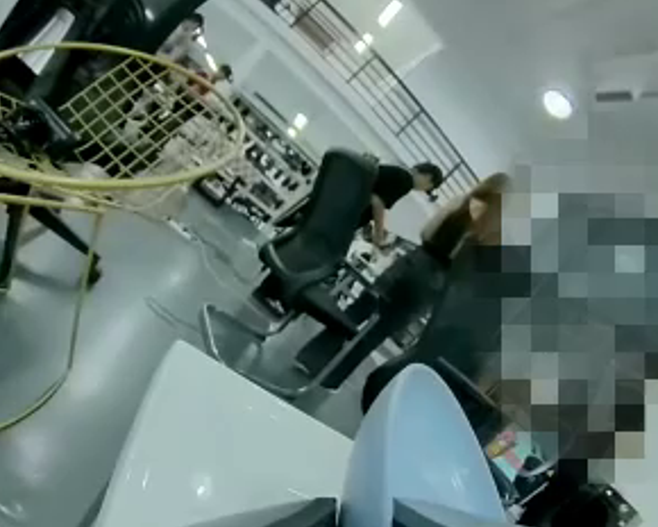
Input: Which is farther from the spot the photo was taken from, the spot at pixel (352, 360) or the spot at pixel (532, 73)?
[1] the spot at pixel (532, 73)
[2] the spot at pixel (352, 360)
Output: 1
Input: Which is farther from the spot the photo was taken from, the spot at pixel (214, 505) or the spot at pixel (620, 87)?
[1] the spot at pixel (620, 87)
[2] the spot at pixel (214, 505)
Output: 1
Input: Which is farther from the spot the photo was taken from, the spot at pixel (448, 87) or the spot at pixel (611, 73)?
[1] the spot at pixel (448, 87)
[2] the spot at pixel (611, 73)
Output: 1
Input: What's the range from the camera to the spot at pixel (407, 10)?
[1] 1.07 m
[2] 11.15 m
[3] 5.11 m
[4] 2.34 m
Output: 3
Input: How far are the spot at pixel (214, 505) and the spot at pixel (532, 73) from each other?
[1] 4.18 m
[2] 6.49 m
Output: 2
